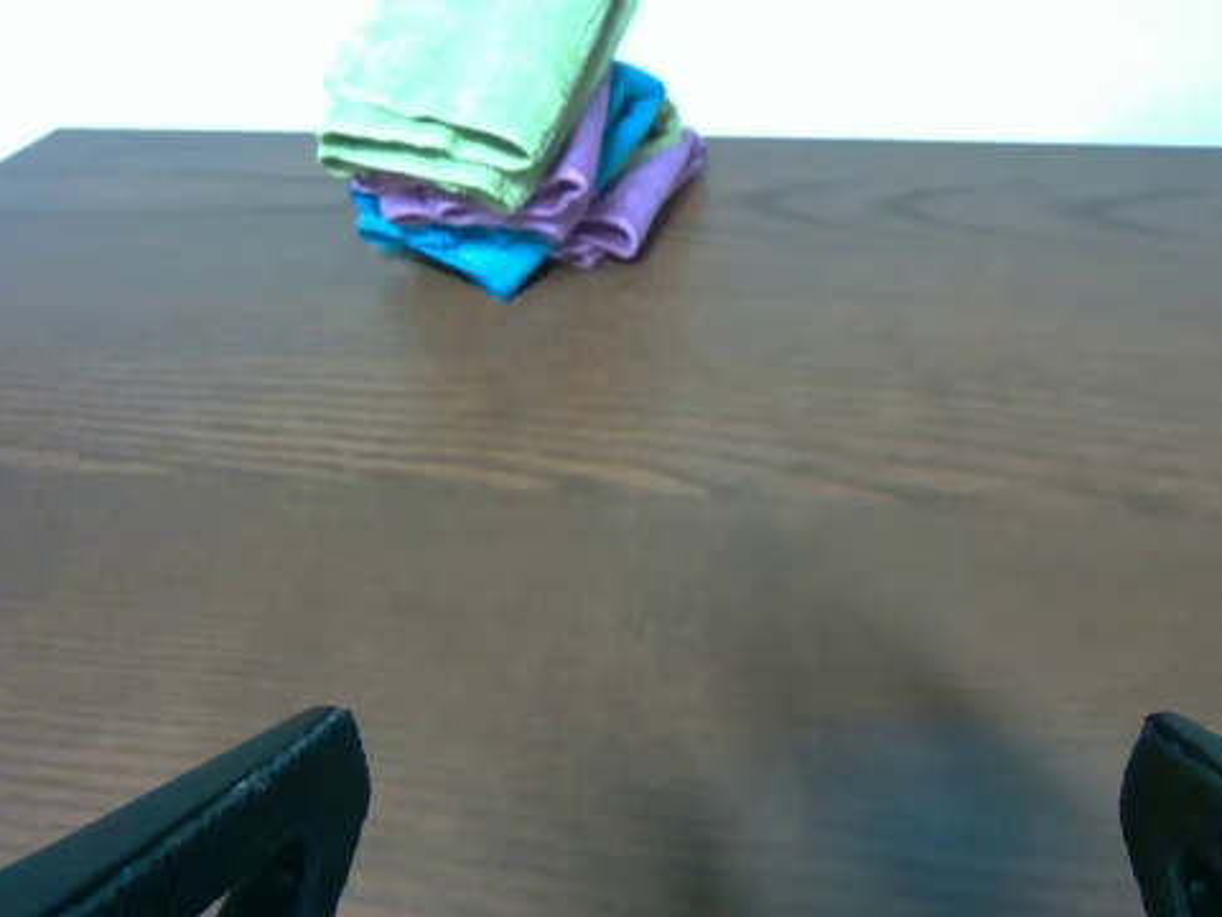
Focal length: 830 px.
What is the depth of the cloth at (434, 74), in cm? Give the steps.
Real span ≈ 11.0 cm
Edges: (341, 52), (584, 110)
Apparent span = √((584 − 341)² + (110 − 52)²) = 250 px
Distance = focal length × real span / apparent span = 830 × 11.0 / 250 = 36.5 cm
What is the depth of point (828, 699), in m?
0.258
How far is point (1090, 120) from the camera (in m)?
0.571
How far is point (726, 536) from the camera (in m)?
0.308
